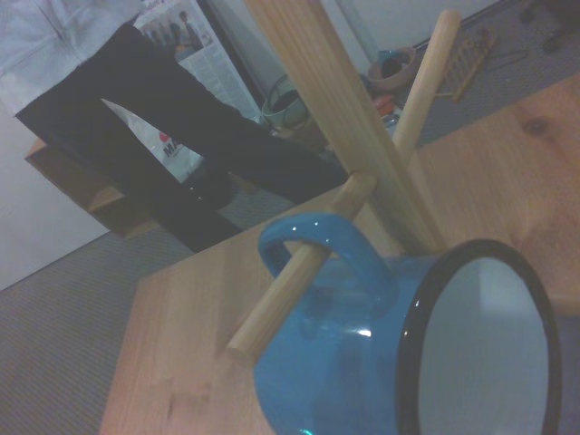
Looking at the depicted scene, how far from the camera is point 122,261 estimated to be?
2329 millimetres

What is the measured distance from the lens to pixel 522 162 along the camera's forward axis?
0.46 m

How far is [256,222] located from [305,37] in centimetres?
181.9

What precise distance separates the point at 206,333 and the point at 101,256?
6.784ft

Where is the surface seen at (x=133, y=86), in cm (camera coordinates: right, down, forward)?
(-37.5, -32.9, 136.4)

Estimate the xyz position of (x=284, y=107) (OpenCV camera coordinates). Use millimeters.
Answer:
(-15, -426, 2077)

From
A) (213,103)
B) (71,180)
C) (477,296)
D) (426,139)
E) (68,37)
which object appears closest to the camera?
(477,296)

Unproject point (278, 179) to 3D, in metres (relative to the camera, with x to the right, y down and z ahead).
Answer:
(-0.027, -0.119, 1.587)

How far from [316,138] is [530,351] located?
1829mm

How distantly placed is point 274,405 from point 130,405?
37.6 cm

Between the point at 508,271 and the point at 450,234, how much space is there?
26.9cm

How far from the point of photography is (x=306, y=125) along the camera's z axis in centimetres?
196.9

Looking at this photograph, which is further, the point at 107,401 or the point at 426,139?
the point at 426,139

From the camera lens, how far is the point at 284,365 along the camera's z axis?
196mm

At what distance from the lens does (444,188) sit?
0.49 meters

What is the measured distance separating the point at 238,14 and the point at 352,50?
426mm

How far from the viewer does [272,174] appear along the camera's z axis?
1.58 meters

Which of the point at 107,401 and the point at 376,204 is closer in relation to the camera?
the point at 376,204

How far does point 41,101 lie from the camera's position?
4.373 ft

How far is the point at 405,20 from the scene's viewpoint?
1972 mm

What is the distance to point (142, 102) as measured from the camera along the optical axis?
1.39m

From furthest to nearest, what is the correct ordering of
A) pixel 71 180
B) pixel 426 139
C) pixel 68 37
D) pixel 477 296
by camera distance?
pixel 71 180, pixel 426 139, pixel 68 37, pixel 477 296

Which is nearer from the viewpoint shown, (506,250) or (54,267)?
(506,250)
